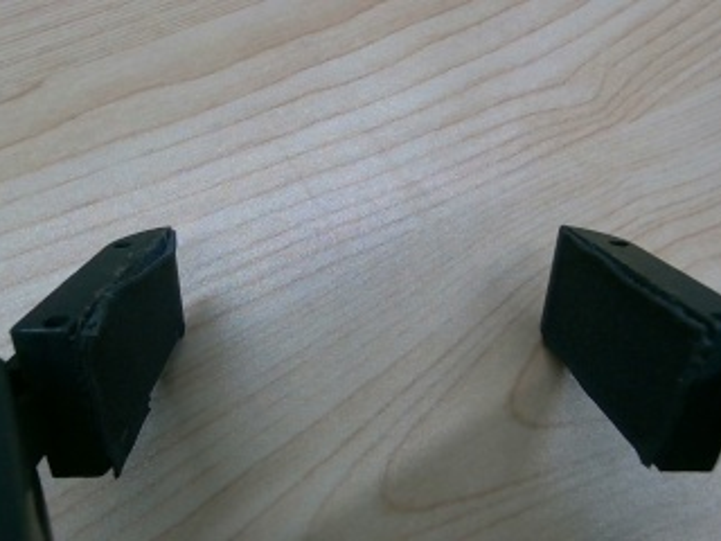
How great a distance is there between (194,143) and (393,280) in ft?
0.199

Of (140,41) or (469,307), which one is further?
(140,41)

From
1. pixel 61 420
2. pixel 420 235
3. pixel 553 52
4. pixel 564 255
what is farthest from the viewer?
pixel 553 52

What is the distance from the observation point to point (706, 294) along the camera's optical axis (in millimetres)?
70

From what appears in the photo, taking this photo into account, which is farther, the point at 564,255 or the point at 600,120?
the point at 600,120

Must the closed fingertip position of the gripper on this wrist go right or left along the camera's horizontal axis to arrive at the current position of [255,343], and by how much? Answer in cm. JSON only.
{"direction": "left", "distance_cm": 2.0}

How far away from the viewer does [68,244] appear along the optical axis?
107 millimetres

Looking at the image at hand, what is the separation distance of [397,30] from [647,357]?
111mm

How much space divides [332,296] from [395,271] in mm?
15

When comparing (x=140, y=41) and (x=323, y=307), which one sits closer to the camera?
(x=323, y=307)

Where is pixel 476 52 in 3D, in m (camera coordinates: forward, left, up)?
(0.139, -0.032, 0.061)

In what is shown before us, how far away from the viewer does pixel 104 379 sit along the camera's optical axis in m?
0.064

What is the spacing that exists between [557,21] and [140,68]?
0.120 metres

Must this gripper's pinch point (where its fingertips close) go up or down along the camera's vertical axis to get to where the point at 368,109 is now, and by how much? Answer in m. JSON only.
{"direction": "up", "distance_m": 0.038}

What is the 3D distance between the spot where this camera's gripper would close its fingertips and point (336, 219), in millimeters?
10

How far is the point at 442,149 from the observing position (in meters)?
0.124

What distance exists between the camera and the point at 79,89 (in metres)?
0.125

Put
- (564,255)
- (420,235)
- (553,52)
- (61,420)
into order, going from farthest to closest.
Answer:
1. (553,52)
2. (420,235)
3. (564,255)
4. (61,420)

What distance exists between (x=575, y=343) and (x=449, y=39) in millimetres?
96

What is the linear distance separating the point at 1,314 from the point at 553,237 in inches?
4.85

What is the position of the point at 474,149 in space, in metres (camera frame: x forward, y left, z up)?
(0.125, -0.028, 0.030)

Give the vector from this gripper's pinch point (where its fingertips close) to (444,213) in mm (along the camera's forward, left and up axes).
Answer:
(9, -22, 9)

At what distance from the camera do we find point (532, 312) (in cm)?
10.8

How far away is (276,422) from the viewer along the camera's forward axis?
9.4 centimetres

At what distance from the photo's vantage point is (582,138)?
0.422ft

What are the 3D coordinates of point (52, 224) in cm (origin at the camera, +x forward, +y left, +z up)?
(10.9, 7.1, 1.1)

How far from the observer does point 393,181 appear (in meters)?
0.120
